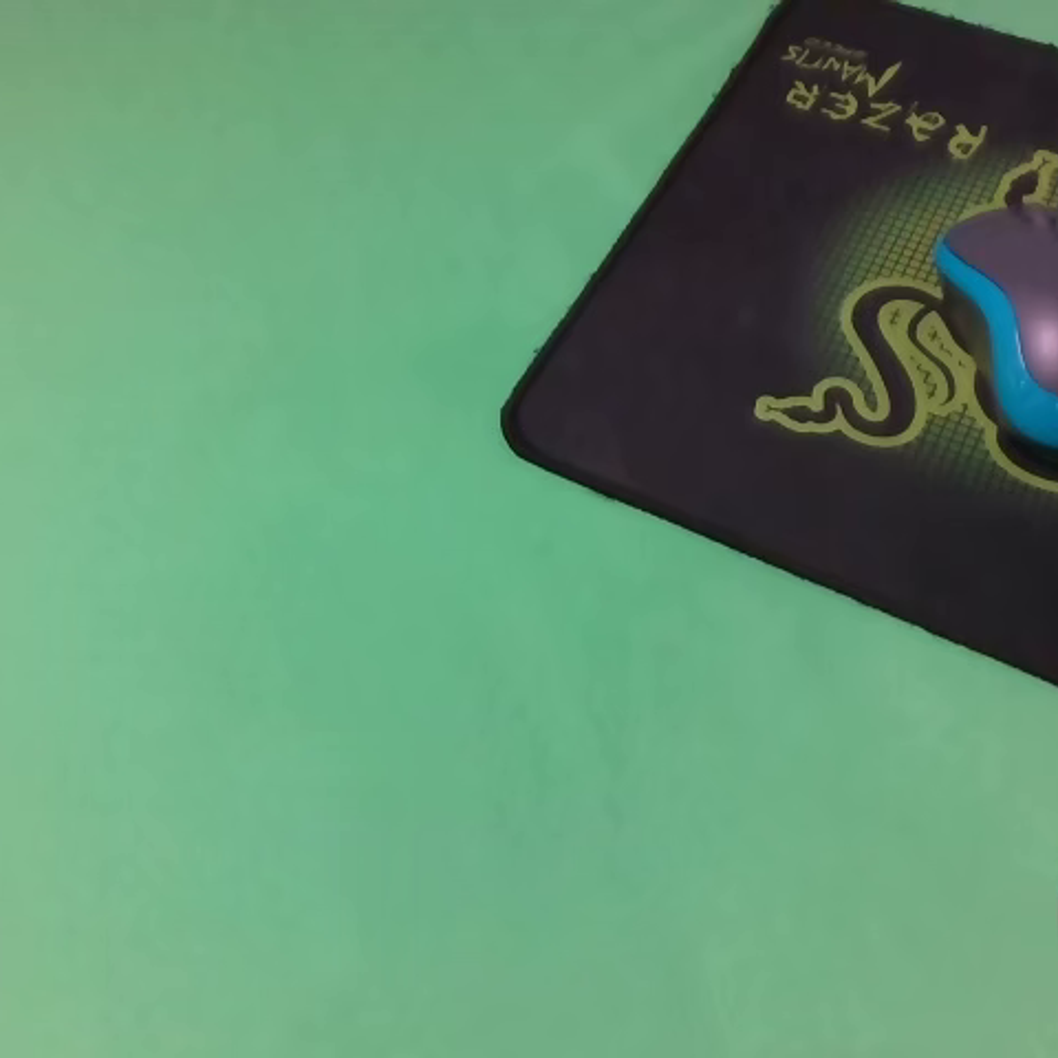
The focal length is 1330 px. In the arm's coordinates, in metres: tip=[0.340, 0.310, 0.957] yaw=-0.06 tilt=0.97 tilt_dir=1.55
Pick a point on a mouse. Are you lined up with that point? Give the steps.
Mouse: at (1052, 298)
Going straight down, the gripper lands: below the image
Gap right in the image ≈ 0.159 m
Gap up in the image ≈ 0.227 m
Image right, in the arm's axes = (cos(yaw), sin(yaw)) = (cos(-0.06), sin(-0.06)) = (0.998, -0.060)
Image up, in the arm's axes = (-sin(yaw), cos(yaw)) = (0.060, 0.998)
Move = gap right × image right + gap up × image up = 0.159 × (0.998, -0.060) + 0.227 × (0.060, 0.998) = (0.172, 0.217) m
Target = tip + move = (0.340, 0.310) + (0.172, 0.217) = (0.512, 0.527) m
Length of the move = √(0.172² + 0.217²) = 0.277 m
Lined up (within 0.02 m)? 0.277 ≥ 0.02, so no
